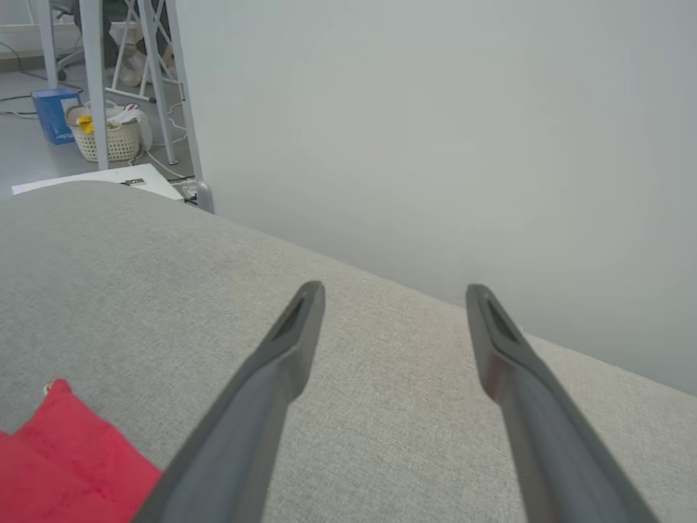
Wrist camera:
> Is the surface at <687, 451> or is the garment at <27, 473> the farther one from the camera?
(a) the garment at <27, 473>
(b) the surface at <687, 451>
b
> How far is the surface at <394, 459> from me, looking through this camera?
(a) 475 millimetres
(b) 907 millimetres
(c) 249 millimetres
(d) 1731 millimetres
c
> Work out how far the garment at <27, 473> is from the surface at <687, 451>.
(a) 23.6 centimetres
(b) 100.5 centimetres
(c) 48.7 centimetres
c
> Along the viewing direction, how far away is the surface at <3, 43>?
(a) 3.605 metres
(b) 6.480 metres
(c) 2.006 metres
c
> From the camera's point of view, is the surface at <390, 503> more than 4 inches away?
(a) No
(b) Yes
b
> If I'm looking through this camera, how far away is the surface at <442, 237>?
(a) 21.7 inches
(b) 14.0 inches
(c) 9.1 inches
a
